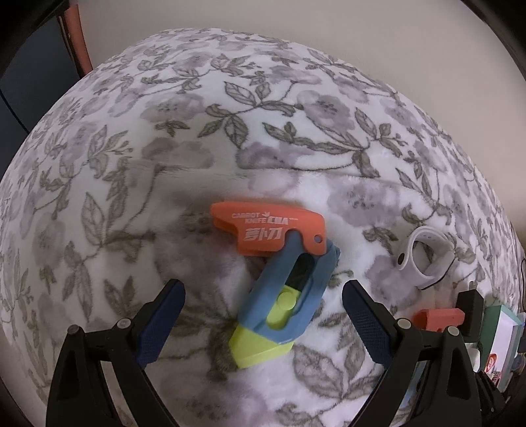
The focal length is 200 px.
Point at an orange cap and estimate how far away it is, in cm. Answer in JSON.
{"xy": [260, 226], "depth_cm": 11.4}
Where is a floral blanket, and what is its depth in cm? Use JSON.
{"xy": [189, 120], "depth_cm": 16.5}
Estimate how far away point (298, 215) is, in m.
0.12
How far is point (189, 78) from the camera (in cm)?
19.3
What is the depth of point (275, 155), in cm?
15.8
